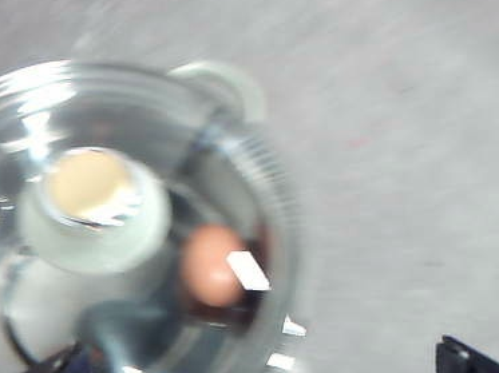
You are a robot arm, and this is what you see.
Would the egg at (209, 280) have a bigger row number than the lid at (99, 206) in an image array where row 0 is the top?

yes

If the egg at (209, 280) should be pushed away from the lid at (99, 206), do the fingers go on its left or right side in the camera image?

left

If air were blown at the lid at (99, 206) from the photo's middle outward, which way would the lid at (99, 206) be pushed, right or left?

left

